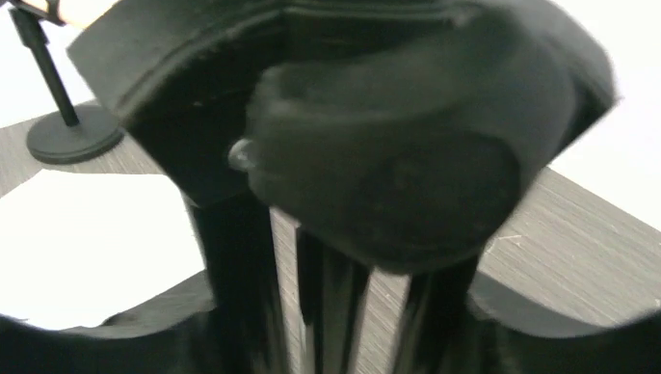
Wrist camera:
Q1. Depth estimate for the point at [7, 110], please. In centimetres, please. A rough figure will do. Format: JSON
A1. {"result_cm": 63}

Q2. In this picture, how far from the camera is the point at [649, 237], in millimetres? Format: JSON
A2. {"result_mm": 442}

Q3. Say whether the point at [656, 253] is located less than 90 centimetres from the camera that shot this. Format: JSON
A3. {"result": true}

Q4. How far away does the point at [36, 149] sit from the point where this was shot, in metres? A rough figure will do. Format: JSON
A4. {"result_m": 0.52}

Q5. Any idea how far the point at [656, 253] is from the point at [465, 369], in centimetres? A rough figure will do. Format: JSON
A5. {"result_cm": 47}

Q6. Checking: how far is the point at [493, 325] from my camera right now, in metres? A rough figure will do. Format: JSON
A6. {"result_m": 0.07}

